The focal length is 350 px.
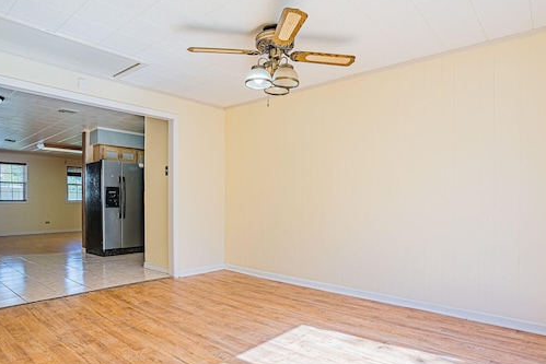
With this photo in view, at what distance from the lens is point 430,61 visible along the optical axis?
3.65 metres

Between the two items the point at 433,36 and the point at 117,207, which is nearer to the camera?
the point at 433,36

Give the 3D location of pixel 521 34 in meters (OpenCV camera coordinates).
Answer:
(2.18, -1.29, 3.10)

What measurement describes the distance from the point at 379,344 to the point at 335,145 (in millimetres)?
2417

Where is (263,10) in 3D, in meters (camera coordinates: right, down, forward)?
(-0.08, -1.35, 2.80)

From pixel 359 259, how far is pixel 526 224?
1693mm

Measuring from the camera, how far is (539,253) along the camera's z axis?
298 cm

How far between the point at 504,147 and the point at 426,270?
1403 mm

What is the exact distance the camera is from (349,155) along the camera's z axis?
4.28 m

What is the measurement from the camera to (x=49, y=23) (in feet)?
10.0

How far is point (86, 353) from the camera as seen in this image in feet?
8.48

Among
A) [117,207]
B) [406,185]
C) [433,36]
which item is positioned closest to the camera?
[433,36]

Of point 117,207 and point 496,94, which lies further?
point 117,207

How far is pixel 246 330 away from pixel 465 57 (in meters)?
3.30

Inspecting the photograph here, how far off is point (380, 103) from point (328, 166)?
98 centimetres

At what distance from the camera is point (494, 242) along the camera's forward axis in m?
3.22

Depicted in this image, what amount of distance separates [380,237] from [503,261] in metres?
1.19

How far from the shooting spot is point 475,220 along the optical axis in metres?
3.34

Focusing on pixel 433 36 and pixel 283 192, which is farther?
pixel 283 192

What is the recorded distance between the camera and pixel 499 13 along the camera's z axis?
2.80 metres

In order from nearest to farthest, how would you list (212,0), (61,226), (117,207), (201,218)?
(212,0) < (201,218) < (117,207) < (61,226)

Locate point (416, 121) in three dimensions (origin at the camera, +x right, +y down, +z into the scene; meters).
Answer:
(1.52, -0.63, 3.74)

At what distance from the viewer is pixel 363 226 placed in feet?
13.5
